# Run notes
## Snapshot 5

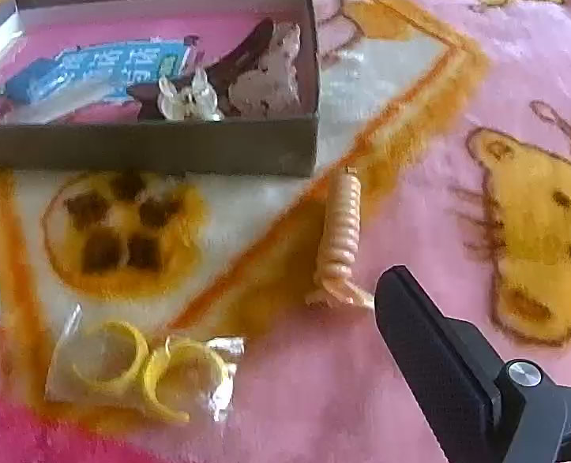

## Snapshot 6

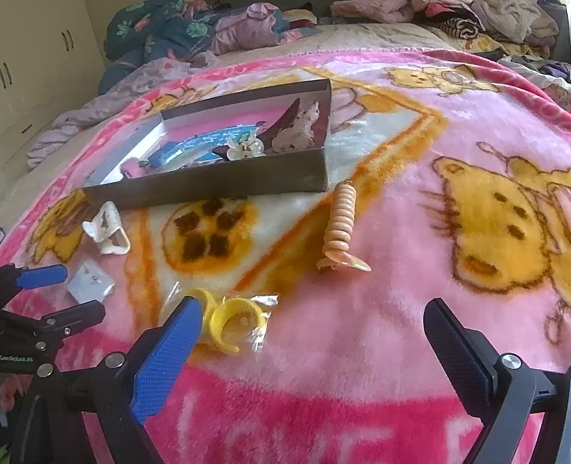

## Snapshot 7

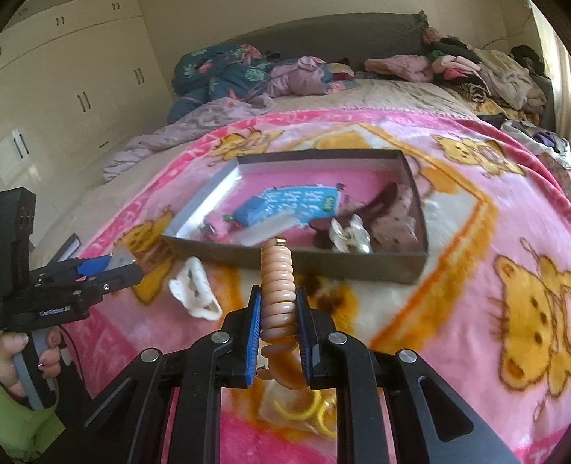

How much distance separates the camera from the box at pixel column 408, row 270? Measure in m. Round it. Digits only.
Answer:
0.18
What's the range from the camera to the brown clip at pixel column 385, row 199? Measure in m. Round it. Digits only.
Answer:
0.23
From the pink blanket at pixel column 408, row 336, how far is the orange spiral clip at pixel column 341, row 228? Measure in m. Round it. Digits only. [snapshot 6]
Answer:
0.08
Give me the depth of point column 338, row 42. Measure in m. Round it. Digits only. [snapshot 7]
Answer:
1.39
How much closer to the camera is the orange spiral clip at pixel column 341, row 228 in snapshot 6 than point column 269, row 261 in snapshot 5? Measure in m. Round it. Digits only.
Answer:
0.05
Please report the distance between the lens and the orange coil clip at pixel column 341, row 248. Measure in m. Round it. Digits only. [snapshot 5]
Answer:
0.23
